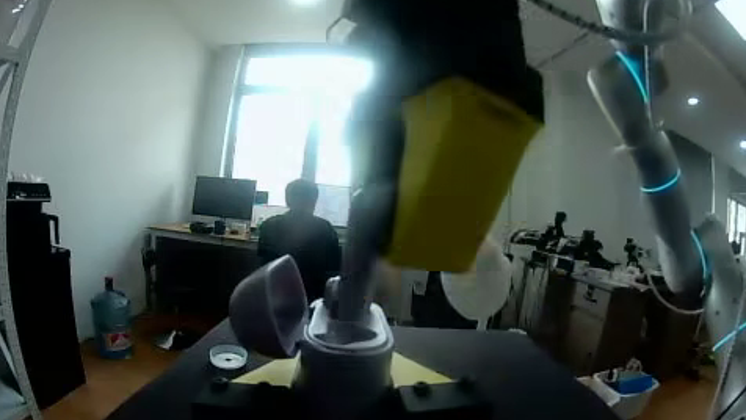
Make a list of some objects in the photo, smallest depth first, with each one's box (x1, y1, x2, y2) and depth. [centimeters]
blue water jug: [91, 277, 133, 359], 149.7 cm
black computer monitor: [193, 176, 257, 221], 261.3 cm

